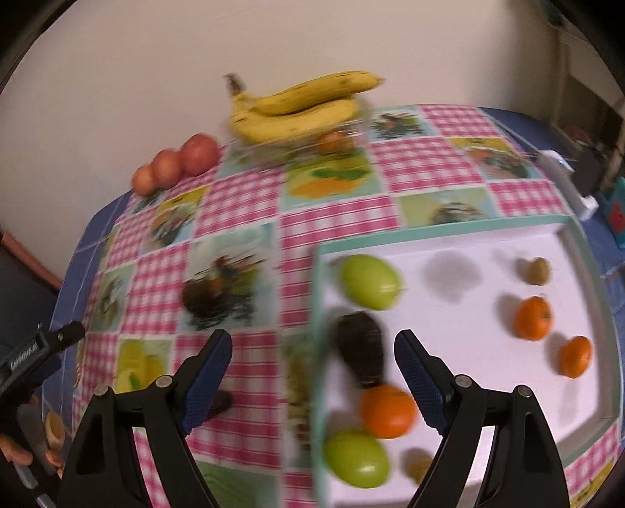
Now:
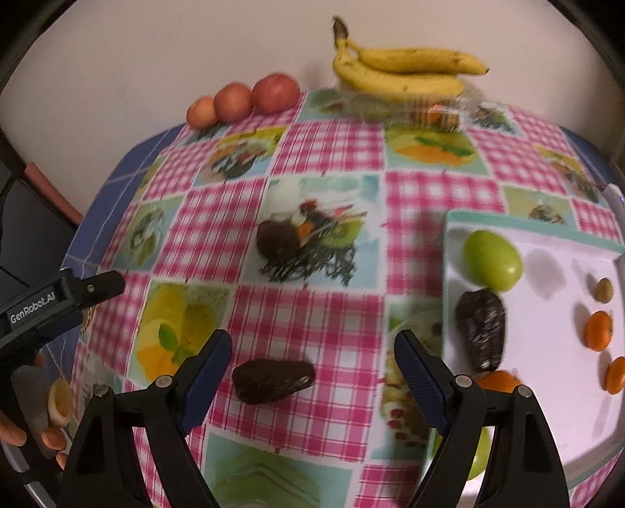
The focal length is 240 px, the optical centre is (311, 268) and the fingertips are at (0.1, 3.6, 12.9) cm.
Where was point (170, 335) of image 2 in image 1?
[137, 381]
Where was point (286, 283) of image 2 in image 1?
[208, 329]
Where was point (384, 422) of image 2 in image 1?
[292, 435]
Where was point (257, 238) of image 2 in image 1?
[183, 296]
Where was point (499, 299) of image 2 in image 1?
[372, 320]
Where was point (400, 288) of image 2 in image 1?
[292, 321]
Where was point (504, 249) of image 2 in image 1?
[376, 270]
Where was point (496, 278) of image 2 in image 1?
[369, 299]
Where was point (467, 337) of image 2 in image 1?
[346, 359]
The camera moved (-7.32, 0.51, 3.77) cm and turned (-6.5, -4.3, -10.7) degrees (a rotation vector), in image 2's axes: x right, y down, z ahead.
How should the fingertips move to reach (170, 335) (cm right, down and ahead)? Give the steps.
Same point in image 1: (137, 381)
Lens distortion: too large to triangulate
Depth ≈ 19.4 cm
Right of the camera ≈ -13.5 cm
Down from the camera ≈ 6.4 cm
From the fingertips = (right, down, depth) - fingertips = (-13.5, 6.4, 19.4) - (0.1, 3.6, 12.9) = (-13.6, 2.8, 6.5) cm
Between the fingers? no
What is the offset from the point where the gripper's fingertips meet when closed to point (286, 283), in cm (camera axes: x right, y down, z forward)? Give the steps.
Same point in image 1: (208, 329)
Lens distortion: too large to triangulate
Depth ≈ 19.2 cm
Right of the camera = (x - centre x) * depth / focal length = (286 - 311) * 19.2 / 240 = -2.0 cm
Down from the camera = (y - centre y) * depth / focal length = (283 - 268) * 19.2 / 240 = 1.2 cm
From the fingertips = (right, down, depth) - fingertips = (-2.0, 1.2, 19.2) - (0.1, 3.6, 12.9) = (-2.1, -2.4, 6.3) cm
Between the fingers? no
